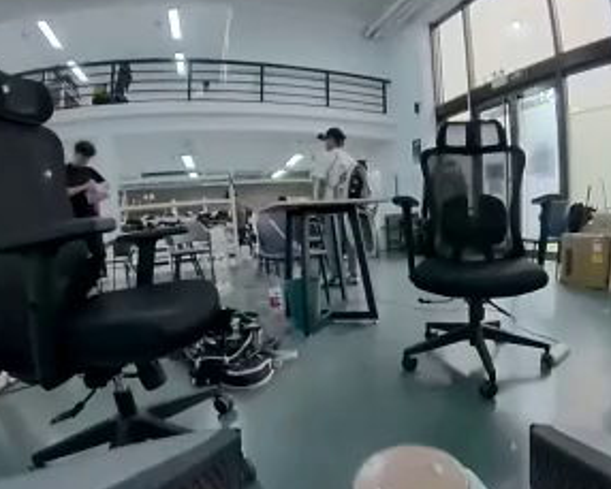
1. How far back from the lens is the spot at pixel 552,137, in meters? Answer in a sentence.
The photo places the spot at pixel 552,137 at a depth of 3.49m.
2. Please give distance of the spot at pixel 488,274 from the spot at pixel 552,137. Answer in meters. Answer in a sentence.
The straight-line distance between the spot at pixel 488,274 and the spot at pixel 552,137 is 3.95m.
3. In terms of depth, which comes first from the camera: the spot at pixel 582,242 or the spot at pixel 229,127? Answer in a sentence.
The spot at pixel 582,242 and the spot at pixel 229,127 differ in depth, and the closer of them is the spot at pixel 582,242.
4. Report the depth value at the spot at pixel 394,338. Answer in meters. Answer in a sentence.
The spot at pixel 394,338 sits 1.67m from the camera.
